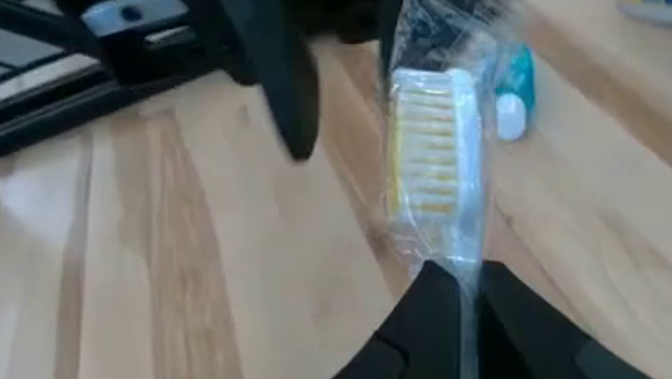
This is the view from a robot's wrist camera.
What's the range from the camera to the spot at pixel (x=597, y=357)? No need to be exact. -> about 7 centimetres
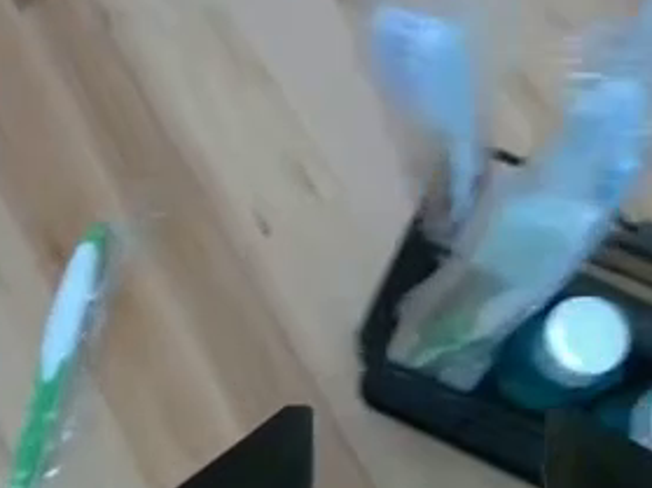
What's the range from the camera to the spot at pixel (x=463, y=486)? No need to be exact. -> about 29 centimetres
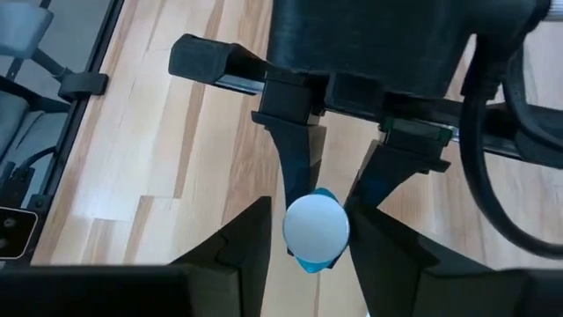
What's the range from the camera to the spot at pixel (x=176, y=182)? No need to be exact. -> about 27 centimetres
